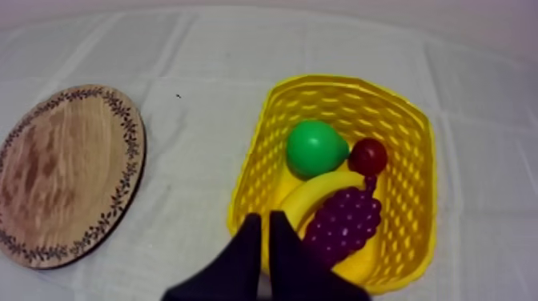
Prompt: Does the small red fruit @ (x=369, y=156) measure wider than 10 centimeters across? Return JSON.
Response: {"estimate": false}

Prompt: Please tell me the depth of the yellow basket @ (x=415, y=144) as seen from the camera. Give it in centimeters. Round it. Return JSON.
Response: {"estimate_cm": 33}

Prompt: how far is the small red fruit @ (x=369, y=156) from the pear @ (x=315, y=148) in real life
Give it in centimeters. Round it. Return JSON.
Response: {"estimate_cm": 7}

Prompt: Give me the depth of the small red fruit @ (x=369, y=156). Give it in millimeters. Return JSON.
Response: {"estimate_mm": 352}

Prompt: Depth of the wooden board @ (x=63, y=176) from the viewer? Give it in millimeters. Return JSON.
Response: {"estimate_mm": 370}

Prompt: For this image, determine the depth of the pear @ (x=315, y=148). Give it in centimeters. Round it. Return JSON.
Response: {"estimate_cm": 34}

